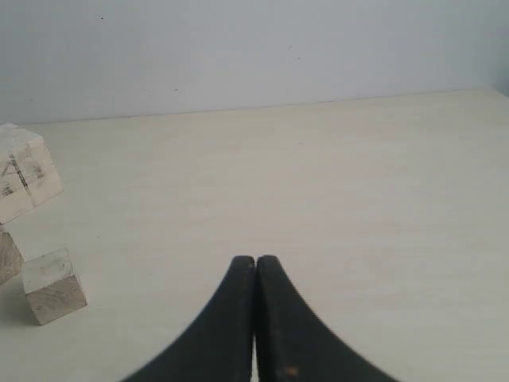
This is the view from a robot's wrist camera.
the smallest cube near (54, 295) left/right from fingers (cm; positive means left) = 16.0
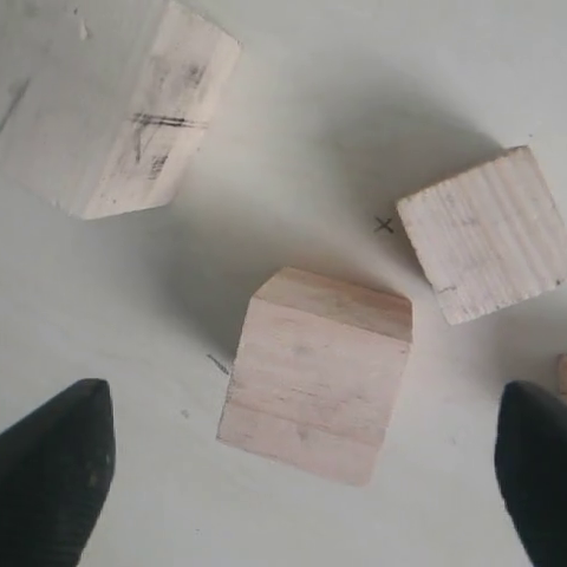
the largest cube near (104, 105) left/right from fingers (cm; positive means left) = 6.4
